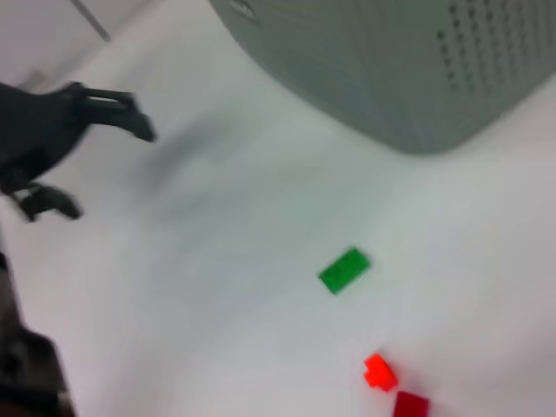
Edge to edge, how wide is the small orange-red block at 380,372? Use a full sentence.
The small orange-red block at 380,372 has a width of 1.7 cm.
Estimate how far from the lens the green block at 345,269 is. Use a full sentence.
The green block at 345,269 sits 35.5 cm from the camera.
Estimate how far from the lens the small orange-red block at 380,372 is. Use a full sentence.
The distance from the camera to the small orange-red block at 380,372 comes out to 30.1 cm.
